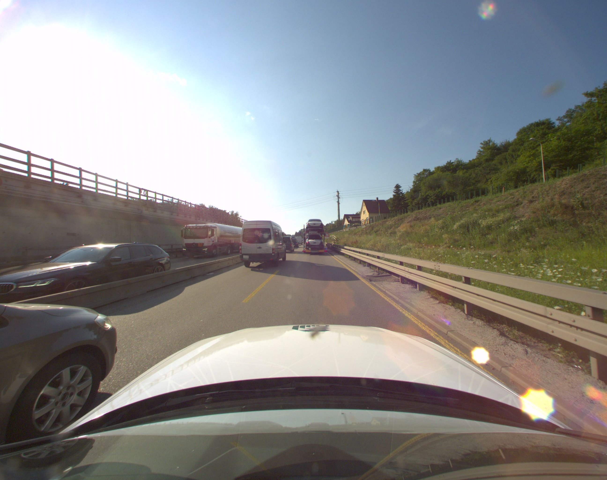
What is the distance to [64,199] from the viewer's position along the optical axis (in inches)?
563

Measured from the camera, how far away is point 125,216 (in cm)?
1947

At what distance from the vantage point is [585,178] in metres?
14.3

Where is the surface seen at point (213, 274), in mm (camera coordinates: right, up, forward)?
(-4390, -1633, 10576)

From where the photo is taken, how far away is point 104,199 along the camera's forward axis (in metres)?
17.1

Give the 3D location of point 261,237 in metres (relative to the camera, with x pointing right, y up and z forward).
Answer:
(-2.38, 0.08, 11.77)

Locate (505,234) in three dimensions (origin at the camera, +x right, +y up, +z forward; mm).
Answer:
(12392, 248, 14260)

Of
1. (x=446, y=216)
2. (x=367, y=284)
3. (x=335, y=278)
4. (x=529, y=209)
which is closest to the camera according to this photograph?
(x=367, y=284)

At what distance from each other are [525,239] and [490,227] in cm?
351

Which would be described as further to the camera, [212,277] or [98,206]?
[98,206]

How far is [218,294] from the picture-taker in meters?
6.61

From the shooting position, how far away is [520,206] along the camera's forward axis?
1721 cm

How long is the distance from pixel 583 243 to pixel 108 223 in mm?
29664

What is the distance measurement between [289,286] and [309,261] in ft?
29.1

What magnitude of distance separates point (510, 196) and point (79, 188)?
3277 cm

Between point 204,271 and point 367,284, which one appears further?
point 204,271

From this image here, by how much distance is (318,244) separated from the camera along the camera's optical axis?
908 inches

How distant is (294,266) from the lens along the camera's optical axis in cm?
1310

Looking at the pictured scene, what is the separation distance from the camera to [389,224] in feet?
121

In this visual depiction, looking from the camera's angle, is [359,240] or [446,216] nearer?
[446,216]

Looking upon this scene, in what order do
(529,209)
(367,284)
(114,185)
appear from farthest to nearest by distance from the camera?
(114,185) → (529,209) → (367,284)

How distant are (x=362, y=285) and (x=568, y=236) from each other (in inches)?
485

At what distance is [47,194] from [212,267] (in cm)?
1139
